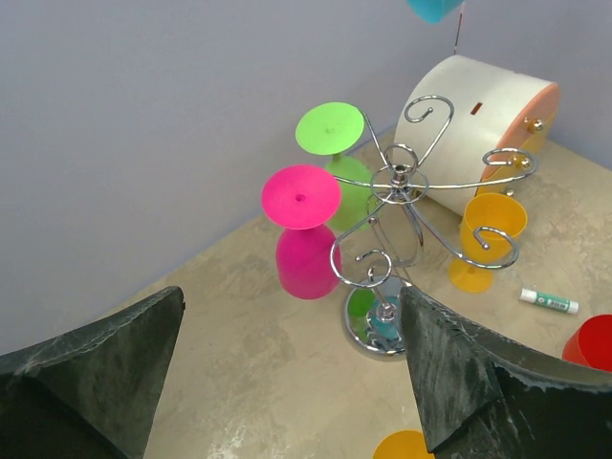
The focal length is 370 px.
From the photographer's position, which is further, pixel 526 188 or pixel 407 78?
pixel 407 78

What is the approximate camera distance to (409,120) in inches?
21.64

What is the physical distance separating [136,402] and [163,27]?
526mm

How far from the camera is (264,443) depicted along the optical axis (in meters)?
0.535

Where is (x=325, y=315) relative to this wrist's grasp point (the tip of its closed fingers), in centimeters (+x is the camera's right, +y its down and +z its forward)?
(3.4, 11.7, 49.4)

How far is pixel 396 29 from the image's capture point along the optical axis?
2.489 ft

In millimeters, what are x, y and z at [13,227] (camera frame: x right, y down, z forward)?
(-420, -8, 519)

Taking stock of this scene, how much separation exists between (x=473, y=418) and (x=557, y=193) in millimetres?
802

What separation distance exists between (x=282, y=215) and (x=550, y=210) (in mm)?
611

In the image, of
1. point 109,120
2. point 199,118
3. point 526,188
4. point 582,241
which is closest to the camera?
point 109,120

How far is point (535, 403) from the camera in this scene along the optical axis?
62 mm

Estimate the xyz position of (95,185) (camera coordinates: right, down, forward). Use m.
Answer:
(-0.327, -0.071, 0.560)

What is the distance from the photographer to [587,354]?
1.465 ft

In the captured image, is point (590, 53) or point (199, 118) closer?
point (199, 118)

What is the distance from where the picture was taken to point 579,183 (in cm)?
74.1

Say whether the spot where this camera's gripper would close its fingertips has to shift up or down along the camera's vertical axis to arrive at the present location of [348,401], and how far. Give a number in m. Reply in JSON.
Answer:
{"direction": "down", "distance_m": 0.228}

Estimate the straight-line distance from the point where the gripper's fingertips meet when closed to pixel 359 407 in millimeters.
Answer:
471

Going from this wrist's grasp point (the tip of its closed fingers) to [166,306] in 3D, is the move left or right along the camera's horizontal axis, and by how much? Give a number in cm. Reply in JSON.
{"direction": "left", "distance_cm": 4.3}

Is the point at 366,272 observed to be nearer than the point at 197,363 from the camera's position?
No

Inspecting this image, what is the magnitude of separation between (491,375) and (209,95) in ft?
1.984

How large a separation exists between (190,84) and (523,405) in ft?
1.972

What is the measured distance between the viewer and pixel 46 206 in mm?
531

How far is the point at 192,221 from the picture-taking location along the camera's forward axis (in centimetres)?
71.3

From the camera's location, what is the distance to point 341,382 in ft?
1.877

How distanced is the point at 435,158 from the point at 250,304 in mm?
405

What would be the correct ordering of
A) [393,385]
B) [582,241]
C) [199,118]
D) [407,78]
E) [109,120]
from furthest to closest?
[407,78]
[582,241]
[199,118]
[393,385]
[109,120]

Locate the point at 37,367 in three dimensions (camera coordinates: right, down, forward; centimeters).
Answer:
(-5.2, 2.6, 7.0)
